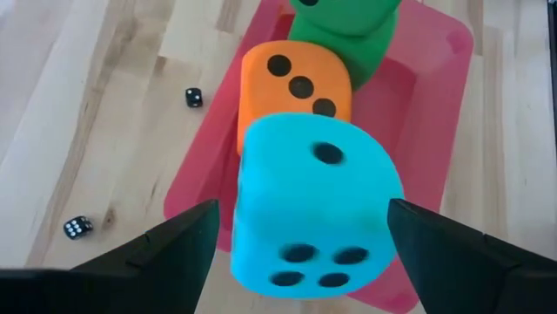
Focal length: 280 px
1. In a nearest-first ordering of the teal die located at (319,181) and the orange die located at (294,73) by distance from the camera, would placing the orange die located at (294,73) second be correct or wrong?
correct
2. If paint floods the photo upward from the bottom, does the orange die located at (294,73) stay clear of it longer than the teal die located at (319,181)?
yes
